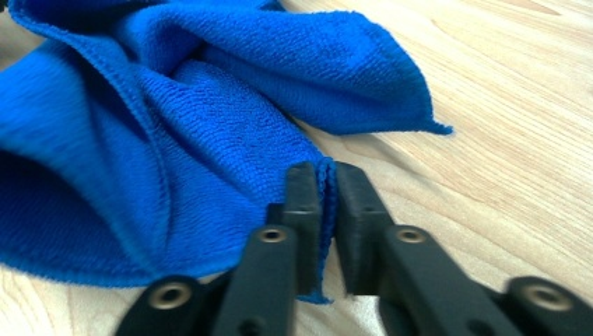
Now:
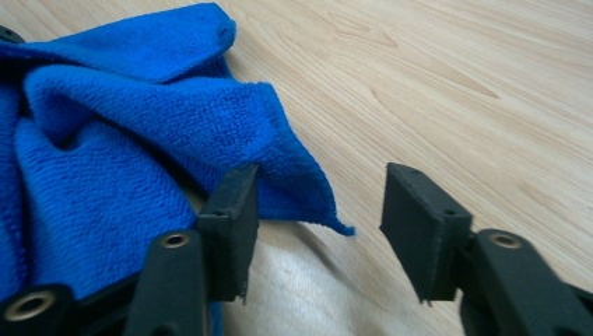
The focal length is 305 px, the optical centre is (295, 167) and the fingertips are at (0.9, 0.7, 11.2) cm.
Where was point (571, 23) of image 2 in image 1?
out of view
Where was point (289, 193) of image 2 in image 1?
[382, 105]
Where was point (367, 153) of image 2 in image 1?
[436, 74]
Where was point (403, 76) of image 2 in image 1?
[459, 3]
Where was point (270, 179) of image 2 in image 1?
[371, 90]
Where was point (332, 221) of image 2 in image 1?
[428, 124]
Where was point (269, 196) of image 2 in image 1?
[361, 112]
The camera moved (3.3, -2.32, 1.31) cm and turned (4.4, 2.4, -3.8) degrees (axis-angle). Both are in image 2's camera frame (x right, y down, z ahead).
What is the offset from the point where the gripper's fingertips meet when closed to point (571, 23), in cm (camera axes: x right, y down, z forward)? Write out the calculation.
Same point in image 1: out of view, so can't triangulate
Estimated depth ≈ 23.1 cm
Right of the camera = (x - centre x) * depth / focal length = (571 - 295) * 23.1 / 305 = 20.9 cm
Down from the camera = (y - centre y) * depth / focal length = (23 - 167) * 23.1 / 305 = -10.9 cm
Offset = (right, down, depth) - fingertips = (20.9, -10.9, 23.1) - (0.9, 0.7, 11.2) = (20.0, -11.6, 11.9) cm
Between the fingers? no
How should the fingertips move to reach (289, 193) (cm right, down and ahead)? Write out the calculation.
Same point in image 1: (382, 105)
Lens distortion: small
Without the rotation = (382, 105) rotated by (-4.4, -2.4, 3.8) degrees = (370, 135)
Shift in x = 370 - 289 = 81 px
Pixels from centre = 370 - 295 = 75 px
Depth = (focal length * move right - pixels from centre * move ahead) / shift = (305 * 3.3 - 75 * 1.31) / 81 = (1006.5 - 98.25) / 81 = 908.25 / 81 = 11.2 cm
Right of the camera = (x - centre x) * depth / focal length = (289 - 295) * 11.2 / 305 = -0.2 cm
Down from the camera = (y - centre y) * depth / focal length = (193 - 167) * 11.2 / 305 = 1.0 cm
Offset = (right, down, depth) - fingertips = (-0.2, 1.0, 11.2) - (0.9, 0.7, 11.2) = (-1.1, 0.3, 0.0) cm
Between the fingers? yes
